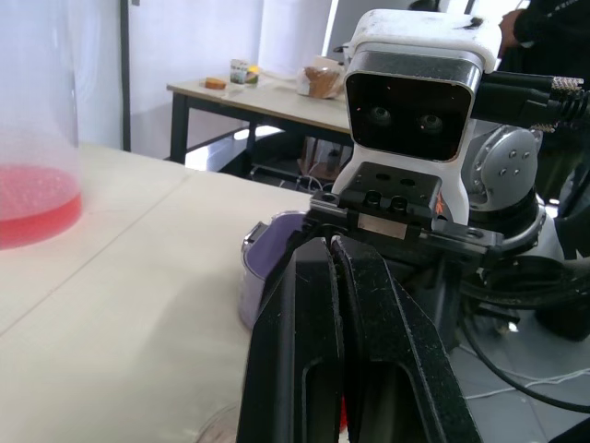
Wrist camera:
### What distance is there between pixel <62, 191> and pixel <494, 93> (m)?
0.460 m

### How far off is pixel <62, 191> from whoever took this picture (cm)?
42.3 cm

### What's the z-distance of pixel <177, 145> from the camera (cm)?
107.8 cm

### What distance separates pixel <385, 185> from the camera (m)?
0.139 m

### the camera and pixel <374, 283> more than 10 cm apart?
No

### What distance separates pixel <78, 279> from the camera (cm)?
36.7 cm

